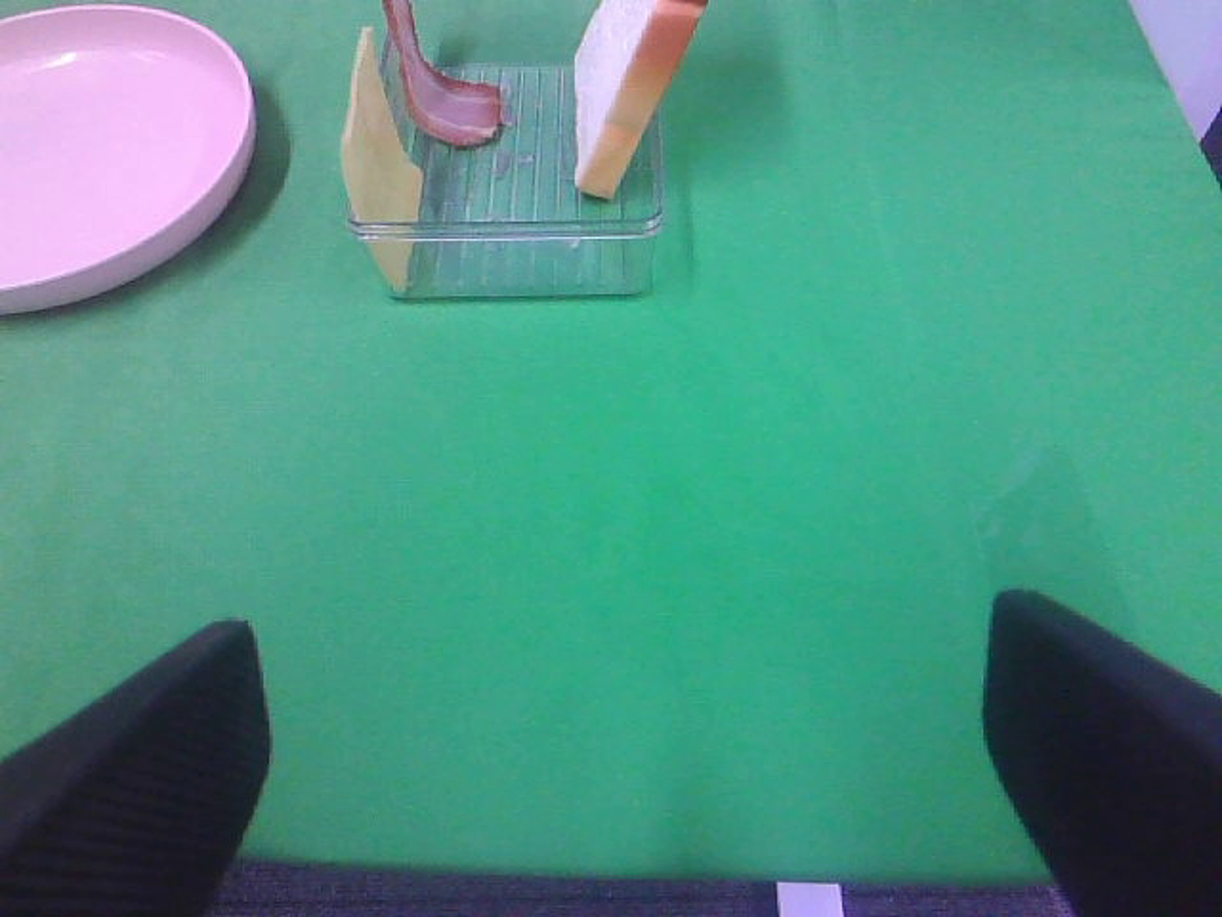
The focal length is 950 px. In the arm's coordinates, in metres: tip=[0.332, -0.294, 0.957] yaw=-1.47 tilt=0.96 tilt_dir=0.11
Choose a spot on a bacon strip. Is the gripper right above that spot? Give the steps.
Bacon strip: pixel (461, 113)
Going straight down, the gripper lands at: (606, 913)
Gap right in the picture ≈ -0.073 m
Gap up in the picture ≈ 0.374 m
Picture right, in the arm's axes = (cos(yaw), sin(yaw)) = (cos(-1.47), sin(-1.47)) = (0.101, -0.995)
Picture up, in the arm's axes = (-sin(yaw), cos(yaw)) = (0.995, 0.101)
Move = gap right × picture right + gap up × picture up = -0.073 × (0.101, -0.995) + 0.374 × (0.995, 0.101) = (0.365, 0.110) m
Target = tip + move = (0.332, -0.294) + (0.365, 0.110) = (0.697, -0.184) m
Distance to move = √(0.365² + 0.110²) = 0.381 m
Lined up (within 0.02 m)? 0.381 ≥ 0.02, so no
